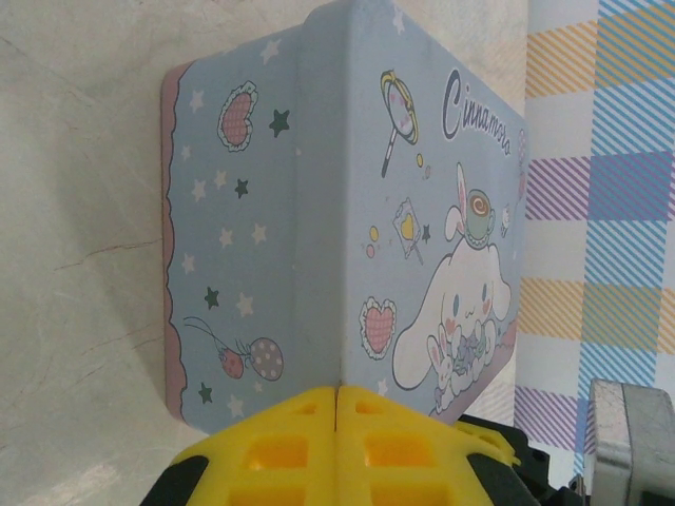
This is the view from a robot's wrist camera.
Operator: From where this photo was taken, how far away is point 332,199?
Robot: About 96 mm from the camera.
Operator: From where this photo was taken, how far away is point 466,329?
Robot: Somewhere near 163 mm.
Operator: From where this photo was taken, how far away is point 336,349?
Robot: It's about 96 mm away.
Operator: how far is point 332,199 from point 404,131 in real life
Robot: It comes to 32 mm.
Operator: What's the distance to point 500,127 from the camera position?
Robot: The depth is 179 mm.
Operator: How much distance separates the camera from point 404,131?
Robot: Point 404,131 sits about 111 mm away.
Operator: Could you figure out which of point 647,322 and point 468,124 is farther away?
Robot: The more distant is point 647,322.
